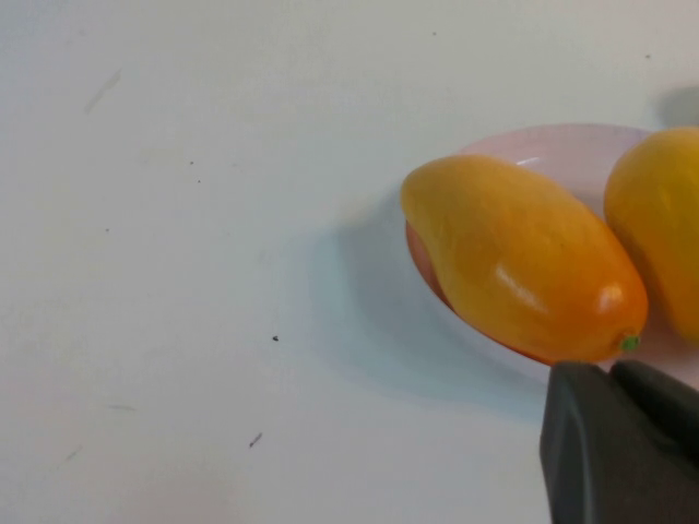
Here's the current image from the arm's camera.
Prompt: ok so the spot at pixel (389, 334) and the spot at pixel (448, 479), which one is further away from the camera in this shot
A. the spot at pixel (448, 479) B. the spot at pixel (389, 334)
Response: B. the spot at pixel (389, 334)

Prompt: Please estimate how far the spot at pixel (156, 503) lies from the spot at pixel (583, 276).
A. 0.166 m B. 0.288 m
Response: A. 0.166 m

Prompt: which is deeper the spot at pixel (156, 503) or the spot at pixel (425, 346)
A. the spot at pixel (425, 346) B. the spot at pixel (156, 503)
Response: A. the spot at pixel (425, 346)

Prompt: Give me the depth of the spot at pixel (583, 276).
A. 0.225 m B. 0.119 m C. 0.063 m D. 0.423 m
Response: A. 0.225 m

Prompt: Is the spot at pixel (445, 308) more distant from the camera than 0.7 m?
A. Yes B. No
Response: B. No

